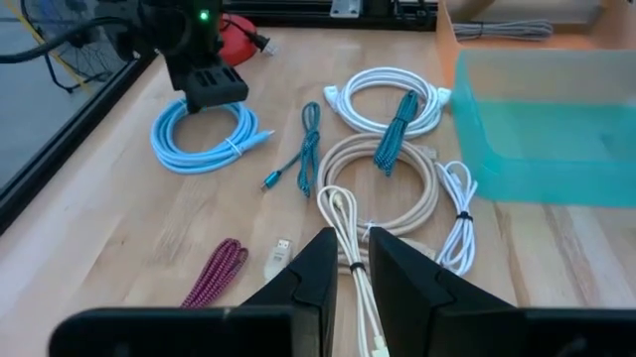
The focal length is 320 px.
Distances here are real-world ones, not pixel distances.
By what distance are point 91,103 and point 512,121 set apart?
0.547 m

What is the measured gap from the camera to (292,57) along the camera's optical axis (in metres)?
0.515

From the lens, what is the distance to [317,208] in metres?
0.326

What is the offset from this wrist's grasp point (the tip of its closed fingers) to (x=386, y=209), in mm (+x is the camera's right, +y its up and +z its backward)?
(55, -9, -212)

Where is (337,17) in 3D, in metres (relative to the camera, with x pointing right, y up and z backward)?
(0.029, 0.287, -0.559)

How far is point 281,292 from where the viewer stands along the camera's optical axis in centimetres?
6.4

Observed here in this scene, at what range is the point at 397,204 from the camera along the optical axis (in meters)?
0.326

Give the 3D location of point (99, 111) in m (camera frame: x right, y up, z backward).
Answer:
(-0.297, 0.095, -0.429)

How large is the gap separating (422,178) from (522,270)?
0.392ft

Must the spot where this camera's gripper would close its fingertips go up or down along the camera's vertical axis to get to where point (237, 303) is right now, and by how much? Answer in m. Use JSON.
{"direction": "down", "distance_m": 0.084}

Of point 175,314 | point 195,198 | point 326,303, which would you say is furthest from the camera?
point 195,198

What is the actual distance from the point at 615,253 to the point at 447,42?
1.040 ft

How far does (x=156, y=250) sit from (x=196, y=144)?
143 millimetres

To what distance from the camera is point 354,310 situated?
26.0 centimetres

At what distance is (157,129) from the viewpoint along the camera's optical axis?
1.267 ft

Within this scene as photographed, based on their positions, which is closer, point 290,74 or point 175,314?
point 175,314

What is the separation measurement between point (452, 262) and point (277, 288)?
9.48 inches

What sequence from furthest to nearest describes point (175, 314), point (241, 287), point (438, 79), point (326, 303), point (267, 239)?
1. point (438, 79)
2. point (267, 239)
3. point (241, 287)
4. point (326, 303)
5. point (175, 314)

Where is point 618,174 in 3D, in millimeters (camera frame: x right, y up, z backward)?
(257, 7, -275)

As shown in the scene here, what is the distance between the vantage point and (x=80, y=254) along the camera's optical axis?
30.2cm

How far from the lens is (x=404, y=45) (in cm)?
52.8

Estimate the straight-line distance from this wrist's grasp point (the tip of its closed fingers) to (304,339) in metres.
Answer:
0.068

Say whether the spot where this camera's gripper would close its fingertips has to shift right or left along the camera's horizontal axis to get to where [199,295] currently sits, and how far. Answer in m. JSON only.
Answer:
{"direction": "left", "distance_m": 0.110}

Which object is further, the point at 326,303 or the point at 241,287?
the point at 241,287

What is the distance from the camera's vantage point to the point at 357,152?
35.7 cm

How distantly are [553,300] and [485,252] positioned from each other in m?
0.060
